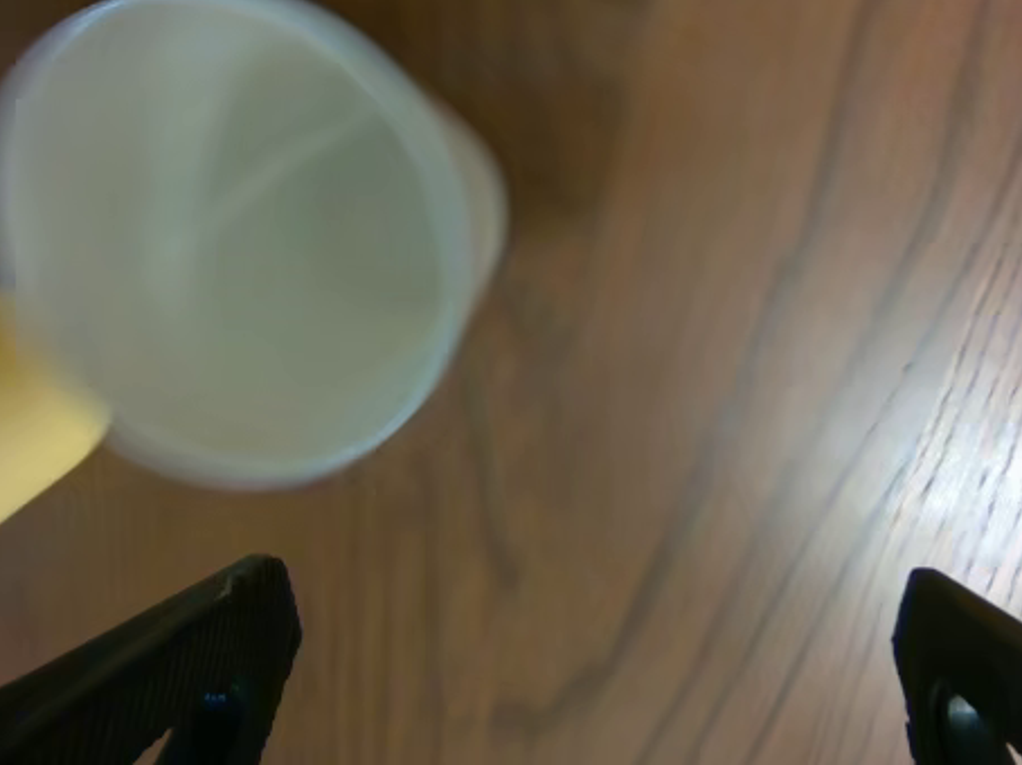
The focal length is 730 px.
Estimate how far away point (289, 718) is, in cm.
23.8
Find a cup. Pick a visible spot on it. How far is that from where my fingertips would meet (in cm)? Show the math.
Where the fingertips would meet: pixel (584, 625), depth ≈ 9.5 cm
Cup: pixel (239, 210), depth ≈ 19.5 cm
Forward = object depth - fingertip depth = 19.5 - 9.5 = 10.0 cm
Right of the fingertips ≈ -9.2 cm
Down from the fingertips ≈ -7.4 cm
Total distance = sqrt(forward^2 + right^2 + down^2) = sqrt(10.0^2 + (-9.2)^2 + (-7.4)^2) = 15.5 cm
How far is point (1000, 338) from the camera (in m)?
0.185
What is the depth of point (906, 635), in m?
0.091
